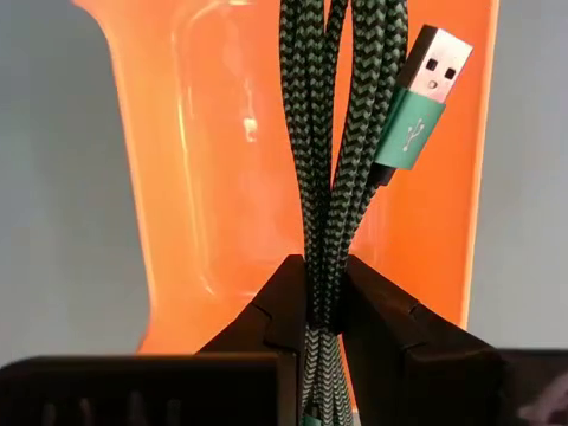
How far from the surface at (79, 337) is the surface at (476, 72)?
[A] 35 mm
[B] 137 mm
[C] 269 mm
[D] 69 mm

[C]

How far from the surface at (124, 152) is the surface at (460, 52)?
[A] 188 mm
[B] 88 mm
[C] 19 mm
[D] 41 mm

[A]

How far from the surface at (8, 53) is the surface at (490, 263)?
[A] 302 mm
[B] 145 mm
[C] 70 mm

[A]

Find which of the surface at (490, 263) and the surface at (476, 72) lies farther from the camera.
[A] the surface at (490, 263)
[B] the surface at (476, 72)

[A]

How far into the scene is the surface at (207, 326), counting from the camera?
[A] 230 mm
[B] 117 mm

[A]

